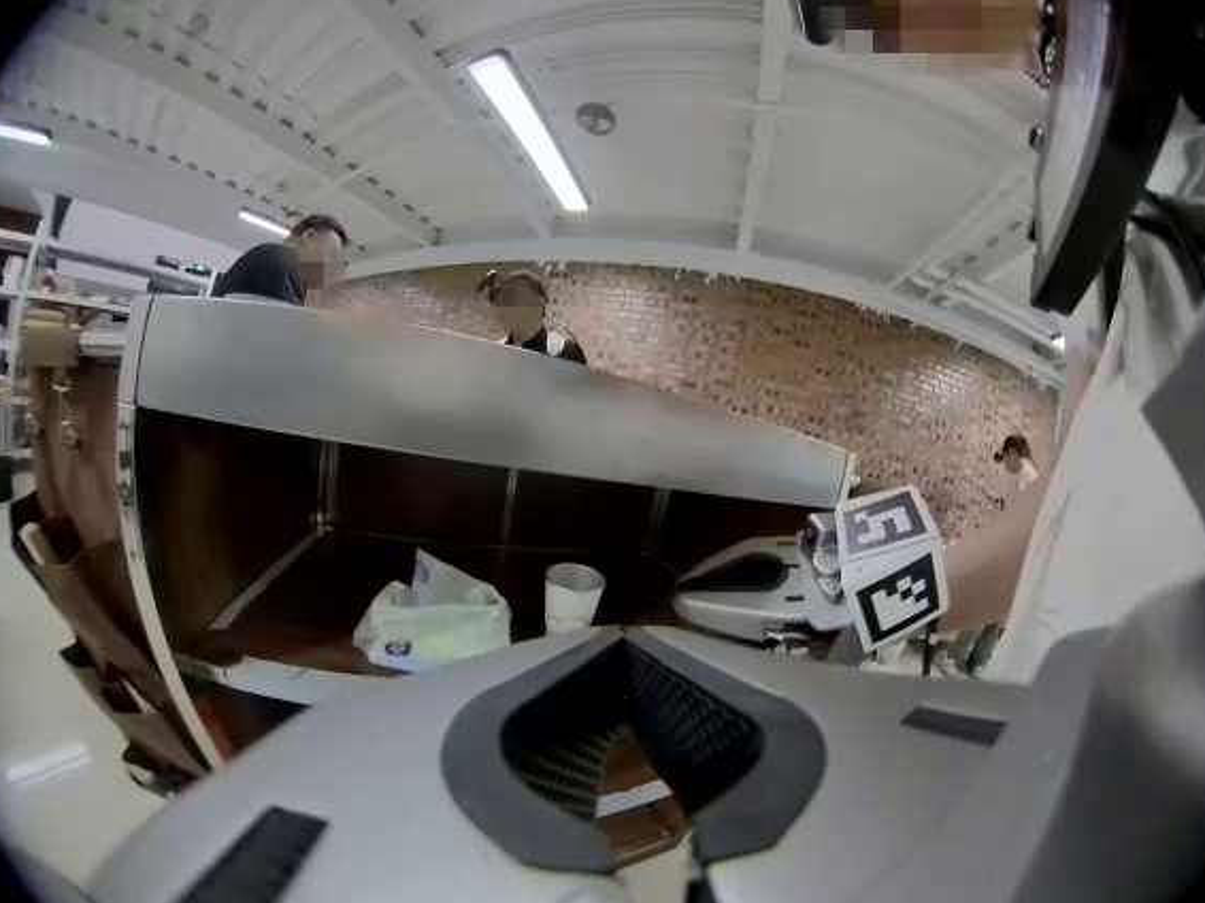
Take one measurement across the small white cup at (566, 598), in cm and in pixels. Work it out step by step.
Actual size ≈ 6.4 cm
Endpoints: (546, 598), (601, 598)
Apparent size = 601 - 546 = 55 px
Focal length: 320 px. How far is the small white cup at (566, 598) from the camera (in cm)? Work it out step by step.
Distance = focal length · actual size / apparent size = 320 · 6.4 / 55 = 37.2 cm
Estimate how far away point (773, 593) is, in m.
0.21
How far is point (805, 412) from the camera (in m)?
2.03
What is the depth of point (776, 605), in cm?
19.7
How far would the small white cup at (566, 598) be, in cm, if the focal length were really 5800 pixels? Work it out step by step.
Distance = focal length · actual size / apparent size = 5800 · 6.4 / 55 = 674.9 cm
